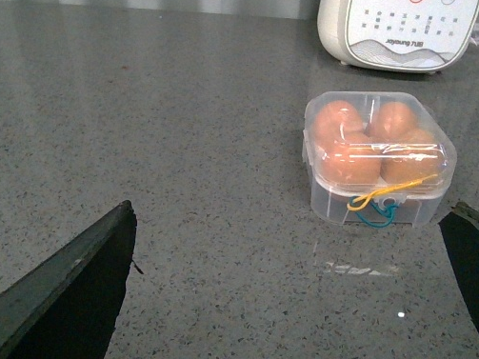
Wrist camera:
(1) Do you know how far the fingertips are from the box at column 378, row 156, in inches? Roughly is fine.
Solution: 7 inches
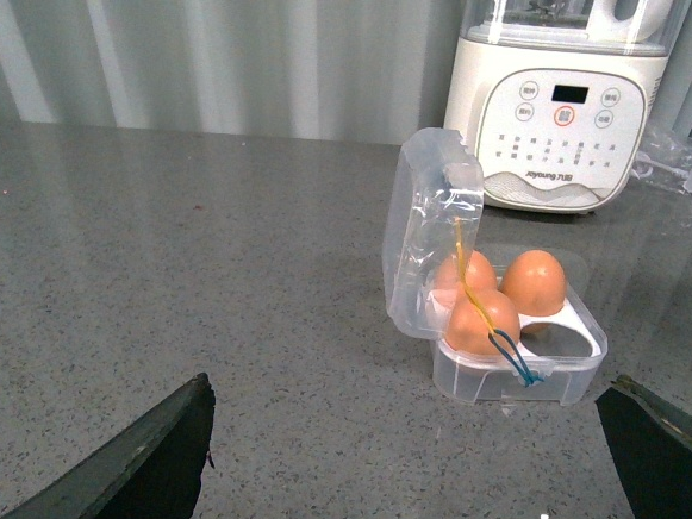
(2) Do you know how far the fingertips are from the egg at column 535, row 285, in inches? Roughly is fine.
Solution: 9 inches
